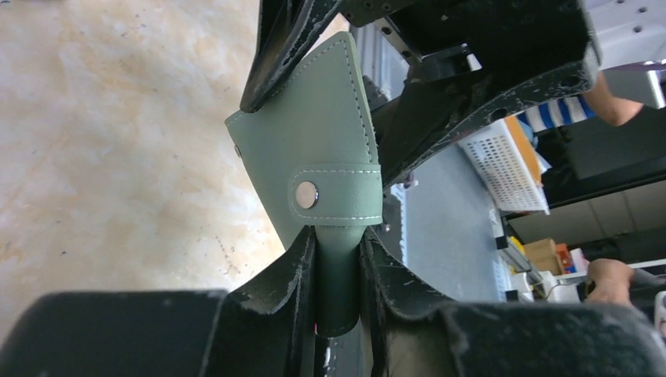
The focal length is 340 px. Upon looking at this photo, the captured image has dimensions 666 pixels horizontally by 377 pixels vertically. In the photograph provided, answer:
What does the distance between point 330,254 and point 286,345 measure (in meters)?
0.049

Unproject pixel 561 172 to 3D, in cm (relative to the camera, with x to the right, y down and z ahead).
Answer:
(280.9, -20.4, 424.4)

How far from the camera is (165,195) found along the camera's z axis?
22.3 cm

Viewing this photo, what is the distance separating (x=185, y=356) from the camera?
33mm

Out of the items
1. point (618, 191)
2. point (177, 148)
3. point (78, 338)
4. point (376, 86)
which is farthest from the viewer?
point (618, 191)

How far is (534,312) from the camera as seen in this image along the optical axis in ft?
0.103

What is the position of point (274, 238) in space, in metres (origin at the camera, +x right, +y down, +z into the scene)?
(-0.054, 0.042, 0.284)

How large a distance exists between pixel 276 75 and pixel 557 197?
4875mm

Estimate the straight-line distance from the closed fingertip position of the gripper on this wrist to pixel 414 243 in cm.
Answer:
33.4

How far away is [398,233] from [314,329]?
325 millimetres

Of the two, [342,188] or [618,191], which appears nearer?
[342,188]

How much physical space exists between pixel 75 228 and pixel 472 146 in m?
0.740

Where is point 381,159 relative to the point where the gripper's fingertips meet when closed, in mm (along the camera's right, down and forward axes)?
(25, -36, 47)

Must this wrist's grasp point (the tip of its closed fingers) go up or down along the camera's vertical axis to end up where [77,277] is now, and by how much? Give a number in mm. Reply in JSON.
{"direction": "down", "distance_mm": 27}

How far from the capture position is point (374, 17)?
178mm

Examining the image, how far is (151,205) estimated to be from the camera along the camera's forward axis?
8.43 inches

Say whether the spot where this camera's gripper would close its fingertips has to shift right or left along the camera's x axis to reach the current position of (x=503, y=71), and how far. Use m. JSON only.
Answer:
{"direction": "right", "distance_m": 0.082}

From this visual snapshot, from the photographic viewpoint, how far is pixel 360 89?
116 mm

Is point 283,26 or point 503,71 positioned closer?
point 283,26

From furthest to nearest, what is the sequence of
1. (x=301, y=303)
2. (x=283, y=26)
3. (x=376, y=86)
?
(x=376, y=86) > (x=283, y=26) > (x=301, y=303)

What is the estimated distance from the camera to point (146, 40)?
249mm

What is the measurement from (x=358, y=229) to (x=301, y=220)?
0.020 m

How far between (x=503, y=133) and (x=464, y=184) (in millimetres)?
130

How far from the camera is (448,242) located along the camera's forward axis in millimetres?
558

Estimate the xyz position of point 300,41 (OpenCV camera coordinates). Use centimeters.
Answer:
(-1.5, -5.6, 13.0)

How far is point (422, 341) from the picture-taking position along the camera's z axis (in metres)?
0.047
